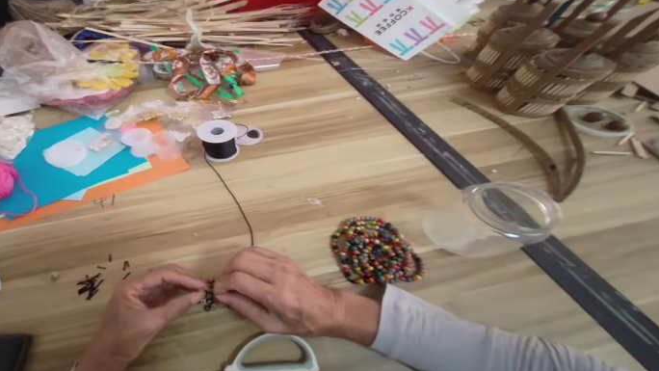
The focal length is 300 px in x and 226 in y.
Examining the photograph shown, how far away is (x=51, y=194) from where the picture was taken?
1.168ft

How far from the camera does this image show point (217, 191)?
1.374 feet

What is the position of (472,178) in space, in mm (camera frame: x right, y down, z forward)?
(193, -19, 518)

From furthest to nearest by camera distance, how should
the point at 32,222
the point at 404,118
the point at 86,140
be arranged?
the point at 404,118 > the point at 86,140 > the point at 32,222

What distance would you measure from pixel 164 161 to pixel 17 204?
0.233 m

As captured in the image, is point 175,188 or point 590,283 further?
point 590,283

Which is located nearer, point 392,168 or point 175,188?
point 175,188

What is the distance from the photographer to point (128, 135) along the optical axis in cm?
39.9

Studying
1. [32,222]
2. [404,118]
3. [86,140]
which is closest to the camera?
[32,222]

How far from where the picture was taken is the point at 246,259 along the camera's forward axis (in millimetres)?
301

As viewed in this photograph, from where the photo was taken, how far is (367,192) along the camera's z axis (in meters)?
0.466

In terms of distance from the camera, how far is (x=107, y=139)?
421 millimetres

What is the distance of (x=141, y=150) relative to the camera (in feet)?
1.363

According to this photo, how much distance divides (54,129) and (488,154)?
73.7cm

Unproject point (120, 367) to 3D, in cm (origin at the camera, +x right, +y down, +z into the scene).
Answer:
(-18.2, 21.5, 24.8)

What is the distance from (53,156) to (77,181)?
0.083 meters

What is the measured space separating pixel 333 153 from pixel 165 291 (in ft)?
1.132

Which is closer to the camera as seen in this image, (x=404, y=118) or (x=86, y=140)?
(x=86, y=140)

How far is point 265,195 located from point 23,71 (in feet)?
1.657

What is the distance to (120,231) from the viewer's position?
354 millimetres

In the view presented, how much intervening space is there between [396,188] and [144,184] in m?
0.372

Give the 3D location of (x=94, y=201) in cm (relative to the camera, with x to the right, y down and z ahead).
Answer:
(-33.7, 3.7, 36.8)

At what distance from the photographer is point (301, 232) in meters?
0.409
